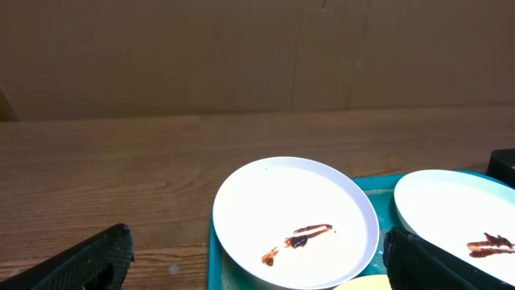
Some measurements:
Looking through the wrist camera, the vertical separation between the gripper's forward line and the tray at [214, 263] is 14.5 centimeters down.
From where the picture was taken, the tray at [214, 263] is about 25.7 centimeters away.
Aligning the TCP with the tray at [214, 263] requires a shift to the left.
